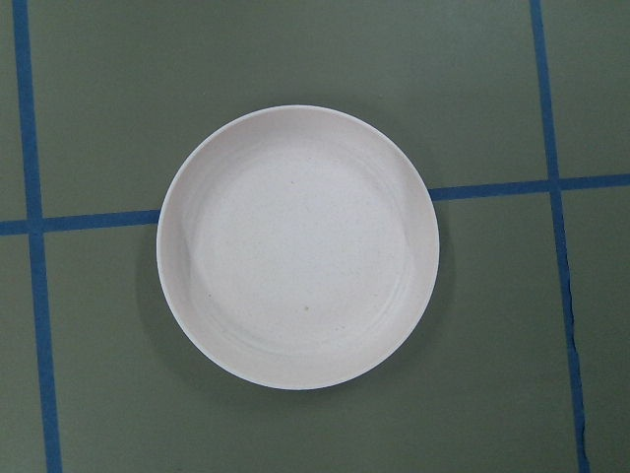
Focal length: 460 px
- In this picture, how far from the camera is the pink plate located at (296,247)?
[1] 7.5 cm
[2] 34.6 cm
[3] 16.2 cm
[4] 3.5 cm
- 2
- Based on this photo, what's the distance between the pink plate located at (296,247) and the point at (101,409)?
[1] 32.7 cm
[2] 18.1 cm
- 2
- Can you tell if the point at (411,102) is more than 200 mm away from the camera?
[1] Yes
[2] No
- 1
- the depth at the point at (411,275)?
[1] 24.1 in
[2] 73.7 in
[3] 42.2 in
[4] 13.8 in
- 4
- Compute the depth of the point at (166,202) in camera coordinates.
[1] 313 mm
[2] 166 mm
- 1
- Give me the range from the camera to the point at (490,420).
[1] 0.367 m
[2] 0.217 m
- 1
